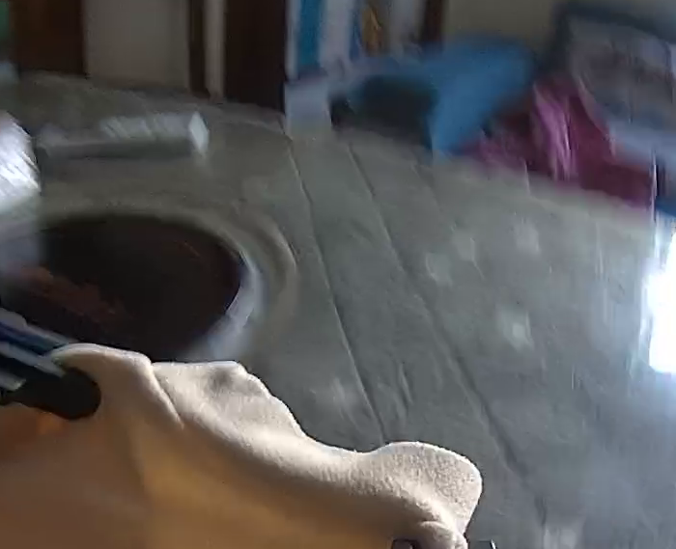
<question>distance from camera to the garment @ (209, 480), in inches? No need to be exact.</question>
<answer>It's about 7 in away.</answer>
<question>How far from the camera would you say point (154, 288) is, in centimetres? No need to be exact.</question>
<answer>Roughly 45 cm.</answer>
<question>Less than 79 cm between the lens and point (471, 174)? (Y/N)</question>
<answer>Y</answer>
